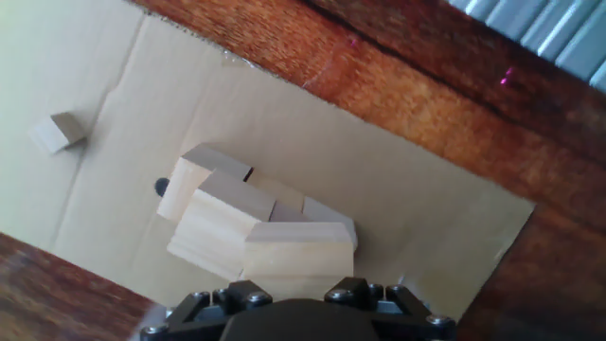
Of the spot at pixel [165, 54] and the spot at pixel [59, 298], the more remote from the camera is the spot at pixel [59, 298].
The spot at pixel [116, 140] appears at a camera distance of 0.440 meters.
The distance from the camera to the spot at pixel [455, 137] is 0.428 meters.
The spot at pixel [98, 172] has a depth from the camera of 0.451 meters.
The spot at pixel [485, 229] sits 0.448 meters from the camera.
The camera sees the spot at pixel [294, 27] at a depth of 0.408 meters.
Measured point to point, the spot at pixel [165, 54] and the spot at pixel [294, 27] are 0.128 meters apart.
